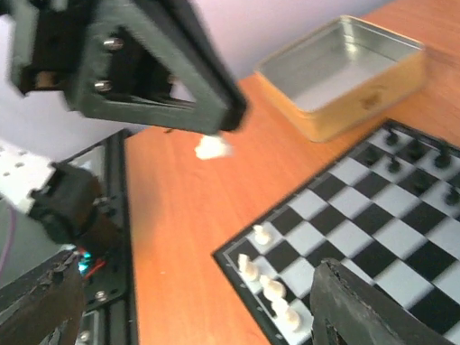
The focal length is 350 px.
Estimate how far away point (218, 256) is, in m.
0.413
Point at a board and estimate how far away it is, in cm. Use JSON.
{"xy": [372, 218], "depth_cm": 36.1}
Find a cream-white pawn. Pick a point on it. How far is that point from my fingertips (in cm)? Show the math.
Where the fingertips would meet: pixel (200, 269), depth ~ 9.6 cm
Cream-white pawn: pixel (274, 291), depth ~ 33.9 cm
Forward = object depth - fingertip depth = 33.9 - 9.6 = 24.3 cm
Right of the fingertips ~ 7.5 cm
Down from the fingertips ~ 10.4 cm
Distance = sqrt(forward**2 + right**2 + down**2) = sqrt(24.3**2 + 7.5**2 + 10.4**2) = 27.5 cm
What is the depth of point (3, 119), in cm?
71.2
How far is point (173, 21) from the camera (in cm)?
17.3
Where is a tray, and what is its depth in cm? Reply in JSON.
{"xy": [346, 71], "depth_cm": 58.8}
